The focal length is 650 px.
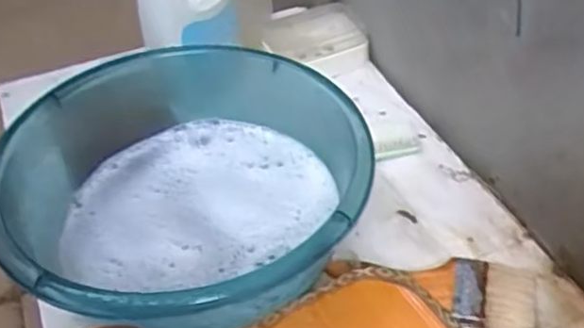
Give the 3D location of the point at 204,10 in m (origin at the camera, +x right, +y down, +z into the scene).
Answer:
(-0.097, -0.170, 0.727)

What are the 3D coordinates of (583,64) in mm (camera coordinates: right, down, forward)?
(227, -78, 495)

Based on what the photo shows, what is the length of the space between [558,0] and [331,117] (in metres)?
0.23

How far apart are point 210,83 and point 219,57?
0.05 m

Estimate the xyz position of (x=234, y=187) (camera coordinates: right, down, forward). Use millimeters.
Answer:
(-57, 23, 651)

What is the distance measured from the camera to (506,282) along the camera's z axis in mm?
579

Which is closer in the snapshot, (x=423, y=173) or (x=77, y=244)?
(x=77, y=244)

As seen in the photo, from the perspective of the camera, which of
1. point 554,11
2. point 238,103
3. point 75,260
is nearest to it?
point 554,11

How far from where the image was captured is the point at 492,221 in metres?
0.64

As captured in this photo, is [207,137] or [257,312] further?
[207,137]

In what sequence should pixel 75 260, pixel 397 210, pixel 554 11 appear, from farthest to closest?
1. pixel 397 210
2. pixel 75 260
3. pixel 554 11

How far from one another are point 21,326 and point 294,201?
2.221 ft

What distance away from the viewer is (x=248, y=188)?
25.56 inches

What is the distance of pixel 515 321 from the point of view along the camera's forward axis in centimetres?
54.6

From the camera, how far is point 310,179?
2.105ft

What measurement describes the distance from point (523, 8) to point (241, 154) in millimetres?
315

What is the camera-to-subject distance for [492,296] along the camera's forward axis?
56.7cm

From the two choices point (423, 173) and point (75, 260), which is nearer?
point (75, 260)

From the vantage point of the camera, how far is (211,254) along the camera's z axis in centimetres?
59.4

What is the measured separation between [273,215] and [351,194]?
0.12 meters

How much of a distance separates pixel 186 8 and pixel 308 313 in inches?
14.89

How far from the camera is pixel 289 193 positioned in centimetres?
63.3

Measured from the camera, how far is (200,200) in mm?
645
